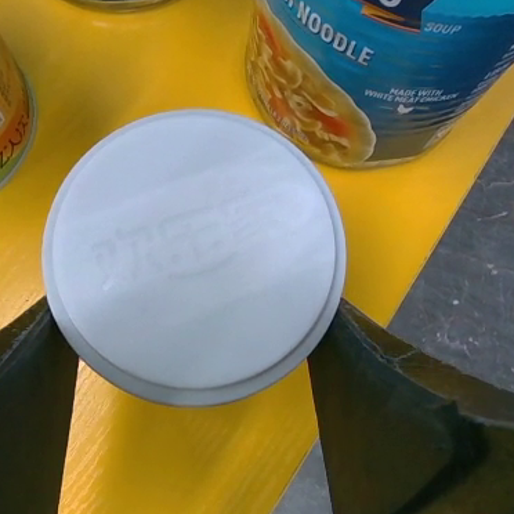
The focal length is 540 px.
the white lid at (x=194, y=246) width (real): 64 millimeters
